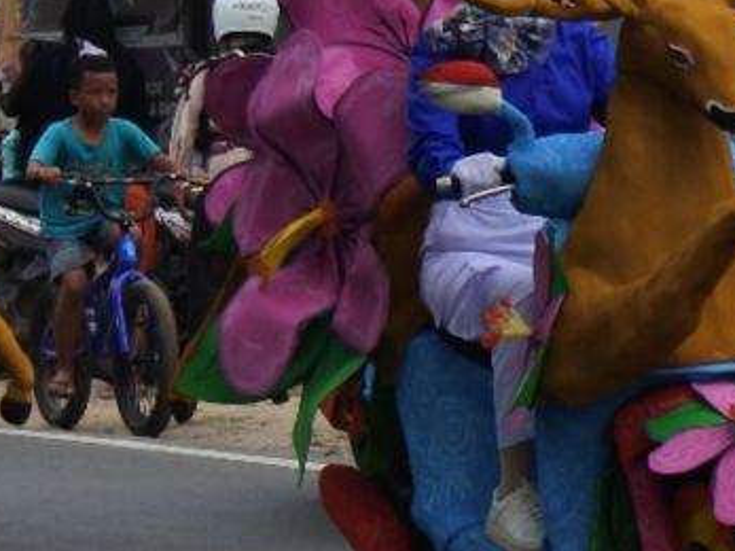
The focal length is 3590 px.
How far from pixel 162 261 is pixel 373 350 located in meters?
9.08

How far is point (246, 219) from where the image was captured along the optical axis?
30.1 feet

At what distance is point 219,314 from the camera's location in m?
9.23

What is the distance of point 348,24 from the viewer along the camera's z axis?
8.94 metres

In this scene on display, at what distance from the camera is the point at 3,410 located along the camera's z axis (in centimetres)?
1104

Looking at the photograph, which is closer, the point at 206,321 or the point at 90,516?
the point at 206,321

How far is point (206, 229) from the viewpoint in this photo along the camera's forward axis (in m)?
10.3

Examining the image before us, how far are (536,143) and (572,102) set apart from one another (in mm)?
422

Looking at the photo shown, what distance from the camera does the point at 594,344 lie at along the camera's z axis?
304 inches

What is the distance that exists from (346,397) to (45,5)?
1518 centimetres

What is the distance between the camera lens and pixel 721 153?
790 cm

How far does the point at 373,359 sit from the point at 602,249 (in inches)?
46.3

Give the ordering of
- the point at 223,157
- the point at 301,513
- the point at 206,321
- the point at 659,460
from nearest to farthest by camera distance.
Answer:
the point at 659,460 < the point at 206,321 < the point at 301,513 < the point at 223,157

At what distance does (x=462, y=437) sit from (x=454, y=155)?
68cm

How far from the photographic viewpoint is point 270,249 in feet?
29.2

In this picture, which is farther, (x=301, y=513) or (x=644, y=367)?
(x=301, y=513)

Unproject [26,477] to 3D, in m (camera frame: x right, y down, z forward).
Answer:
(-1.33, 0.79, 14.02)

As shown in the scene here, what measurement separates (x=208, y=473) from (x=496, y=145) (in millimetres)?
5812

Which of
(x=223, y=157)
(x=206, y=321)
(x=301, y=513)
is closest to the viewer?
(x=206, y=321)

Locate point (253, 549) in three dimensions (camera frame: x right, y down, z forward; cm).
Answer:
(-37, 89, 1167)

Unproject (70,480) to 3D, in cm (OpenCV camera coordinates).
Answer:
(-115, 79, 1393)

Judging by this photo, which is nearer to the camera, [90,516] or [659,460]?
[659,460]

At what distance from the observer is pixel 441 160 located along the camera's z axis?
8.30 meters
